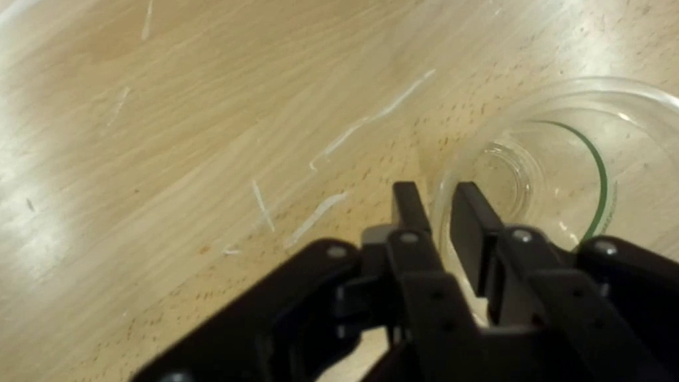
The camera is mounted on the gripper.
Query: Please determine how far apart the spot at pixel 394,41 and the spot at pixel 503,366 are. (Unit: millimetres) A rough figure will do.
Result: 181 mm
Query: The spot at pixel 263,151 to the spot at pixel 207,363, how far? (Unit: millimetres) A rough figure will do.
Result: 163 mm
Query: Report the point-to-point distance between the spot at pixel 299,240 and the spot at pixel 190,229. (Unit: millimetres) A rough figure will do.
Result: 55 mm
Query: What depth would a depth sensor at the camera report for the spot at pixel 263,151? (Unit: millimetres) A rough figure will do.
Result: 242 mm
Query: Am I right that the spot at pixel 674,30 is closer to the camera than the spot at pixel 503,366, or not?
Result: no
Query: Compared with the spot at pixel 299,240, is the spot at pixel 207,363 farther from the camera?
Result: no
Query: Give me the depth of the spot at pixel 190,229. (Unit: millimetres) A rough figure will do.
Result: 248 mm
Query: what is distance of the spot at pixel 394,41 to the camera
(Unit: millimetres) A rough figure will do.
Result: 234 mm
